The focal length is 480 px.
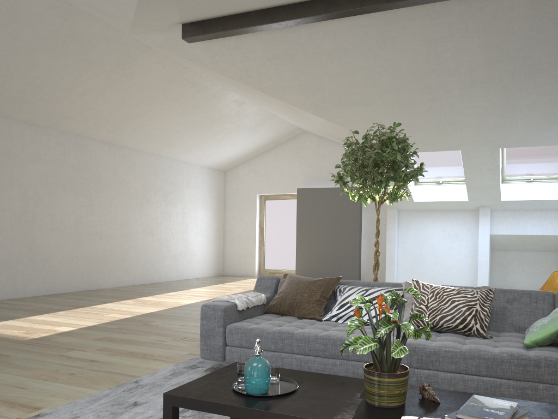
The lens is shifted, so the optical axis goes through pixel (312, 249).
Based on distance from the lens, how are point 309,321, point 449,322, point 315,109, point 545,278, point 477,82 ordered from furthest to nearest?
point 545,278
point 315,109
point 477,82
point 309,321
point 449,322

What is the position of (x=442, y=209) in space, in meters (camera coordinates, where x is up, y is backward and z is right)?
(0.82, -9.94, 2.67)

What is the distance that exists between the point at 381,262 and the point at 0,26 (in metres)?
8.27

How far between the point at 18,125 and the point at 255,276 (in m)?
6.53

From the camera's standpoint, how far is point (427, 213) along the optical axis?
1008cm

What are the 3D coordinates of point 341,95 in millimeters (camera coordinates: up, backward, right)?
(2215, -6944, 415)

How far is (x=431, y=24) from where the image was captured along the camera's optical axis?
549 cm

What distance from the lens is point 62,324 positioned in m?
5.45

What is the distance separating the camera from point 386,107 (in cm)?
704

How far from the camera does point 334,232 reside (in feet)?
37.5

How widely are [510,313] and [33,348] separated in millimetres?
3974

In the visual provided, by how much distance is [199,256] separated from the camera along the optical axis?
12.0 meters

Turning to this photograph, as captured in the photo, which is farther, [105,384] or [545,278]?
[545,278]

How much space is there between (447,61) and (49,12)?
15.6 feet

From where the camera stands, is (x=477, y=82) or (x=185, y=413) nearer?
(x=185, y=413)

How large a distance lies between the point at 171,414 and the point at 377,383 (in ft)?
2.96

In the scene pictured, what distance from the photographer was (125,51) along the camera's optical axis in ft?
22.2

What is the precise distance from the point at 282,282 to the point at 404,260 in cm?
664

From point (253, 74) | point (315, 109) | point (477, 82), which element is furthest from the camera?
point (315, 109)

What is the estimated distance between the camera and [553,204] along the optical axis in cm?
900

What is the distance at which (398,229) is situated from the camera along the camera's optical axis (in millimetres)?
10321

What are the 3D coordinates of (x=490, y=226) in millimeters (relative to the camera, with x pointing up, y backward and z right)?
(467, -9615, 3543)

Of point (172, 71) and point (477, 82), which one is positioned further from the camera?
point (172, 71)
